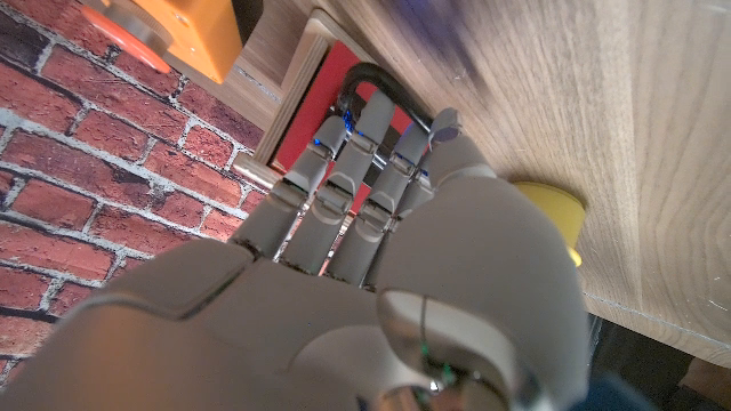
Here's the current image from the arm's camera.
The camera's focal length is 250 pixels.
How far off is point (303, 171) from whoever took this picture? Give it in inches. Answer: The camera is 4.6 inches from point (303, 171).
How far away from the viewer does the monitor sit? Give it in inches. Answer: I don't see the monitor anywhere in the frame.
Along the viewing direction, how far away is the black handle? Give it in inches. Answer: Looks like 5.1 inches.
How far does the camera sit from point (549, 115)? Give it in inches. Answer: It's roughly 6.0 inches from the lens.
